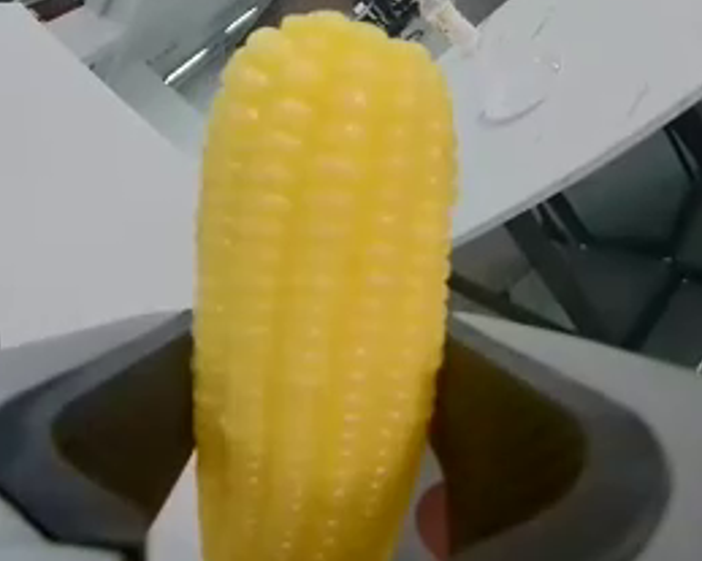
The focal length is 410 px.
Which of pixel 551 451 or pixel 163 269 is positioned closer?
pixel 551 451

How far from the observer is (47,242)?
98.3 cm

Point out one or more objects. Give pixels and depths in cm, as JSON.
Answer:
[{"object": "yellow corn cob", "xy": [321, 318], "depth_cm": 8.9}]

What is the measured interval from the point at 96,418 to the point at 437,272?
0.256ft

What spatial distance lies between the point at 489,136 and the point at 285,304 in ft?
1.94

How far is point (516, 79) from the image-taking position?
0.60 m

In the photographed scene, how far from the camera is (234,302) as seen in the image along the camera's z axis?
0.09 metres

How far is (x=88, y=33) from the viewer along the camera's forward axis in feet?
8.96

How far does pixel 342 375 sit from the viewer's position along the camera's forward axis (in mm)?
94

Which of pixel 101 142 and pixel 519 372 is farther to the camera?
pixel 101 142

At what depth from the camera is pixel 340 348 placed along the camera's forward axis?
0.301ft

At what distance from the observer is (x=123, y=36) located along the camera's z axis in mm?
2983

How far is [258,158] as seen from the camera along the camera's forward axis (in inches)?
3.12

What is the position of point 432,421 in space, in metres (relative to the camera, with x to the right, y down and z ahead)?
(0.021, 0.038, 0.115)

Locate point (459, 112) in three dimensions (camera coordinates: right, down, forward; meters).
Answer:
(0.210, -0.302, 0.715)

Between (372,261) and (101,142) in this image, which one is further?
(101,142)

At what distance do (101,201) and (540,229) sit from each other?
3.925ft

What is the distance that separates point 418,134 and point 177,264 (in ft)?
4.30
